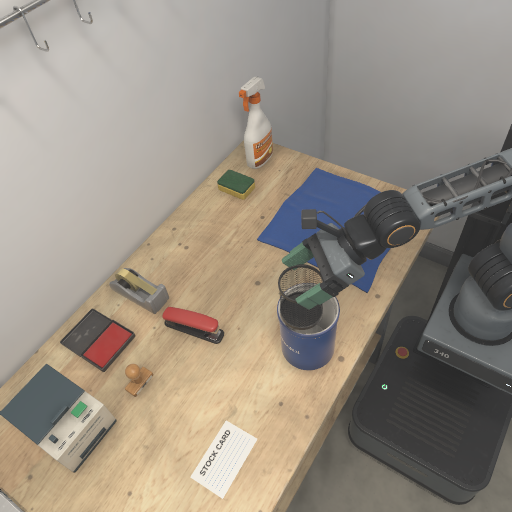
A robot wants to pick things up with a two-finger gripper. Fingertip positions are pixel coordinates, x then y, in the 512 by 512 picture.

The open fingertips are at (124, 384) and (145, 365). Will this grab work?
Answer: Yes

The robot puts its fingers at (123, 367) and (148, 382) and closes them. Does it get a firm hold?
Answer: Yes

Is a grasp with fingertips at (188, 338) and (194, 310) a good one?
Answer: Yes

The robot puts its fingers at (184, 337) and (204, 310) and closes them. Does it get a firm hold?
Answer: Yes

